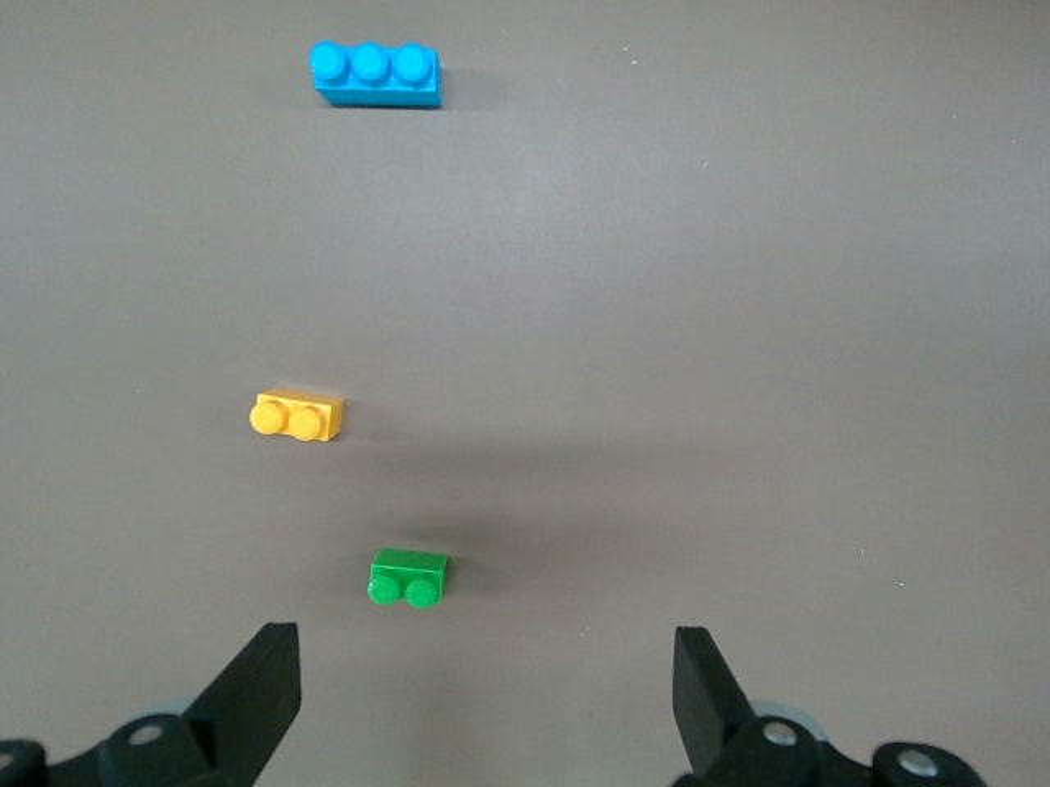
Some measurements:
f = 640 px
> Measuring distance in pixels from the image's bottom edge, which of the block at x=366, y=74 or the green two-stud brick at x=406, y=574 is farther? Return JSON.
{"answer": "the block"}
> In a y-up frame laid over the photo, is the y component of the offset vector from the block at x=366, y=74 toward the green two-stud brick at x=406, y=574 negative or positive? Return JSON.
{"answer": "negative"}
